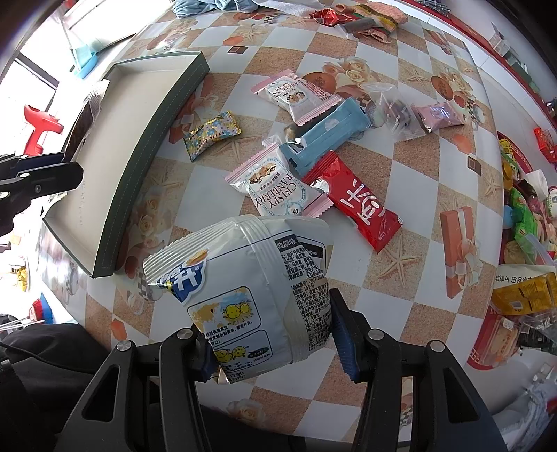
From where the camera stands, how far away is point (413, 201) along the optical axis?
183mm

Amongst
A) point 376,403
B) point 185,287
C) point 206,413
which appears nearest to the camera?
point 376,403

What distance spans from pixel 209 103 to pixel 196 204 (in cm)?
12.3

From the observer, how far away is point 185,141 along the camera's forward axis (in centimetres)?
19.9

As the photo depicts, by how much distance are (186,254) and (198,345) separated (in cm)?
4.0

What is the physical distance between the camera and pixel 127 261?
0.195 metres

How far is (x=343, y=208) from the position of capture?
17.3 cm

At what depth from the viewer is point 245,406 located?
0.176m

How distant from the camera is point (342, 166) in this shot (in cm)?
17.5

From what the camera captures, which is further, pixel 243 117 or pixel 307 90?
pixel 243 117

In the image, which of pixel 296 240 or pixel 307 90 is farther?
pixel 307 90

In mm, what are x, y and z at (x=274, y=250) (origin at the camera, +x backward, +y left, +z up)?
(-86, 2, -5)

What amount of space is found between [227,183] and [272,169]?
0.157ft

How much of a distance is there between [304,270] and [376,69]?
0.917 ft

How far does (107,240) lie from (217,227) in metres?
0.168

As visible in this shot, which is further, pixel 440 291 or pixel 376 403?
pixel 440 291

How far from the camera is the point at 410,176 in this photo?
0.185 m

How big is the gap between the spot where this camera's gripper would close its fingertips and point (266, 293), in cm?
5.2

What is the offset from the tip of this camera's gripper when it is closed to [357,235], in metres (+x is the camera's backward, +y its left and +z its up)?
(-0.055, -0.067, 0.038)

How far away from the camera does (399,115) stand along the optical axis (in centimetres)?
16.8

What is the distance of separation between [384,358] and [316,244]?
6.0 cm

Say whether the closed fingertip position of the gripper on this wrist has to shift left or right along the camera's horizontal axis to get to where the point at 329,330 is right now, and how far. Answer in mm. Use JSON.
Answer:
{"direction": "right", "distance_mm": 22}

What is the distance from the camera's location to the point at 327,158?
17.8 centimetres

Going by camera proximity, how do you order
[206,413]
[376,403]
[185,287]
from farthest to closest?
1. [206,413]
2. [185,287]
3. [376,403]

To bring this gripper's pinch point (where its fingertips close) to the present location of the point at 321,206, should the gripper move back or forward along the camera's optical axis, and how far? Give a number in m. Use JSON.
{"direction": "forward", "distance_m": 0.044}

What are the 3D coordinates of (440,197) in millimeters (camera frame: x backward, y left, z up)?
(-181, -171, 43)

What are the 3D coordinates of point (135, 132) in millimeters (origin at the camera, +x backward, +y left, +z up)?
(-201, 184, 133)
